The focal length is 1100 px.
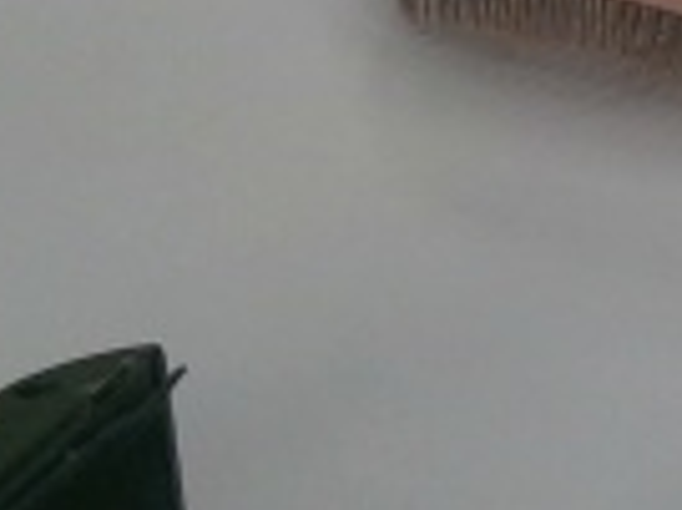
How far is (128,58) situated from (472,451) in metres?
0.130

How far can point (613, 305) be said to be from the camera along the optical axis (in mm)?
196

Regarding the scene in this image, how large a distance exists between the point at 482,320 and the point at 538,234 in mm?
26

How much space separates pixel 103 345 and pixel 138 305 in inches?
0.42

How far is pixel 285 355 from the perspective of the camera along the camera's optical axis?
19.2 centimetres

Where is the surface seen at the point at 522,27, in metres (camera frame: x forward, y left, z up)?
(0.262, -0.044, 0.054)

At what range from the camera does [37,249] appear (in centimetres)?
21.4

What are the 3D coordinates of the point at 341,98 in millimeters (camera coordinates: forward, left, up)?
(246, -1, 34)

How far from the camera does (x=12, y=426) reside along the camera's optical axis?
81 millimetres

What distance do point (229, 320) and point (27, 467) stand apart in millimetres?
122

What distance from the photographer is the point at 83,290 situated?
0.205 metres

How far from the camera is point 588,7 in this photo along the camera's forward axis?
0.249m

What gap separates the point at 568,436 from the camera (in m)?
0.175

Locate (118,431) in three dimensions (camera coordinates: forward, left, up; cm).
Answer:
(8.4, 1.5, -1.3)

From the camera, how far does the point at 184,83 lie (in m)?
0.251

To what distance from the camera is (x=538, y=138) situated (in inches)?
9.19

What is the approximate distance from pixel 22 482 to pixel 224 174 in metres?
0.156
